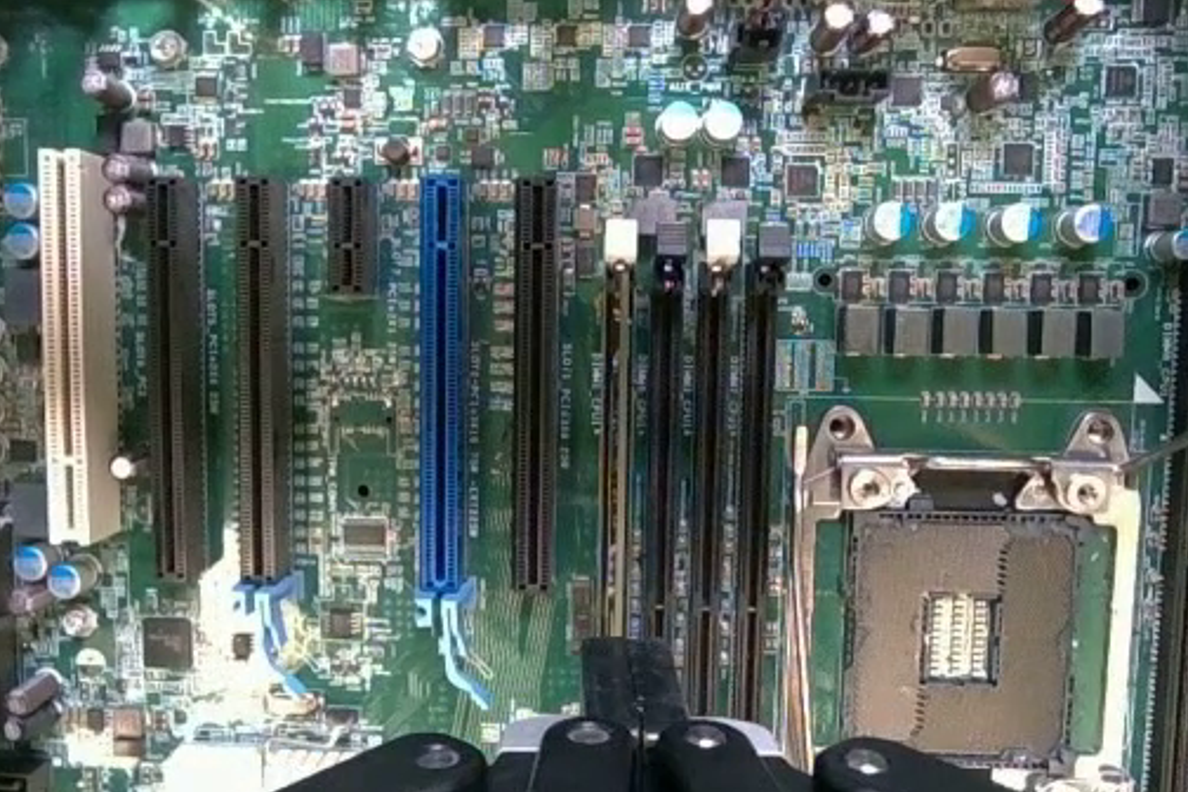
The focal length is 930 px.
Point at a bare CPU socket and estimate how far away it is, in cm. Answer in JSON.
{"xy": [953, 625], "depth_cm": 20.4}
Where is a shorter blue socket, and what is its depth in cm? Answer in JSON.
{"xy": [444, 392], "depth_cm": 20.2}
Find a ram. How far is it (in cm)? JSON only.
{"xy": [614, 465], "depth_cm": 20.5}
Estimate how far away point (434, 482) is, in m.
0.202
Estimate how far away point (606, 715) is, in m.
0.124
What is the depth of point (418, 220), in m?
0.200
